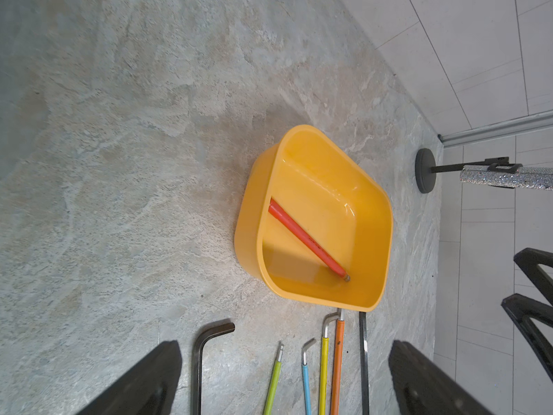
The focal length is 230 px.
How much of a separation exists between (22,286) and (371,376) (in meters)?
0.502

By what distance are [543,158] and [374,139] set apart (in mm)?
523

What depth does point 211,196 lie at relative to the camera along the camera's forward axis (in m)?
0.233

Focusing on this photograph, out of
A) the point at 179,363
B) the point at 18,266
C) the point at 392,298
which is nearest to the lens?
the point at 179,363

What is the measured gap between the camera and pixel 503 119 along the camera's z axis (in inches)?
24.20

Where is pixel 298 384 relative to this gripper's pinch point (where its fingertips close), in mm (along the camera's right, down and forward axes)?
(26, 167, 206)

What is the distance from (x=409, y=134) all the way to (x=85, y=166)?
0.622 meters

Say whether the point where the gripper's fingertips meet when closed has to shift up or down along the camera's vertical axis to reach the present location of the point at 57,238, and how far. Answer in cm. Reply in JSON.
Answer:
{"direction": "up", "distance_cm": 3.5}

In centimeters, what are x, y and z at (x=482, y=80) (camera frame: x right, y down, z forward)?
(46.4, -26.7, 51.1)

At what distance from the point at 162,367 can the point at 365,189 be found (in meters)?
0.308

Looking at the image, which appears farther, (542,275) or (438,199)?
(438,199)

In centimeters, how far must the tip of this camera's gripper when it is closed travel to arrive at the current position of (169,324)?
15.4

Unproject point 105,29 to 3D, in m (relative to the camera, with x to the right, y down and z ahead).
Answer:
(-0.128, -0.125, 0.186)

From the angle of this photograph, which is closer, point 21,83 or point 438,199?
point 21,83

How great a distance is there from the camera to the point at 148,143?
201 mm

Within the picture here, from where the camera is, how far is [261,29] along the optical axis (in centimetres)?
28.1

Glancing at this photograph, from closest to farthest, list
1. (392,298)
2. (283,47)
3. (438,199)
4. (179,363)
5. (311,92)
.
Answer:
(179,363), (283,47), (311,92), (392,298), (438,199)

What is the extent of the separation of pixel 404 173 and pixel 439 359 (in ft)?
1.797

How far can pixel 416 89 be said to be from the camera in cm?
56.4

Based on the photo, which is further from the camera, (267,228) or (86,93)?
(267,228)

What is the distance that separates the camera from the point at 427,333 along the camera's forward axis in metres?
0.634

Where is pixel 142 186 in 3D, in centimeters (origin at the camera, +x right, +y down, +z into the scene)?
(-11.0, -1.6, 19.6)

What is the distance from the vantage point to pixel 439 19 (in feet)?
1.344

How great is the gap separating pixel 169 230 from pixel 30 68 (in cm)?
13.1

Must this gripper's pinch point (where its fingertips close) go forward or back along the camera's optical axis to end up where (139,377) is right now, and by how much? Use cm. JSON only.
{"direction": "back", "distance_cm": 2.5}

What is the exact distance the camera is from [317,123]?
0.340 meters

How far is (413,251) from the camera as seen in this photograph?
0.567 m
